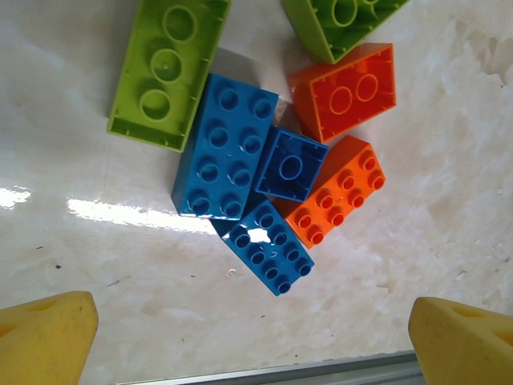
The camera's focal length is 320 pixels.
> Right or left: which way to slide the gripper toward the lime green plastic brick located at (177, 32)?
left
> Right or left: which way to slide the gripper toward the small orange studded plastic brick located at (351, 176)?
right
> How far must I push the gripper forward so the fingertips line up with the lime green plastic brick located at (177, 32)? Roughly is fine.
~7 centimeters
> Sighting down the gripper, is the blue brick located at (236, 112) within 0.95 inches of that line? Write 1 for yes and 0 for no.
0
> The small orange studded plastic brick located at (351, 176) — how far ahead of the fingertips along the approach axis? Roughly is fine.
~9 centimeters
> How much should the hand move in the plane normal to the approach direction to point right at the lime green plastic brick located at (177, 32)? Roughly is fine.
left 3 centimeters, then up 8 centimeters
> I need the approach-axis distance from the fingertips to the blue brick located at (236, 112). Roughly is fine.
~7 centimeters
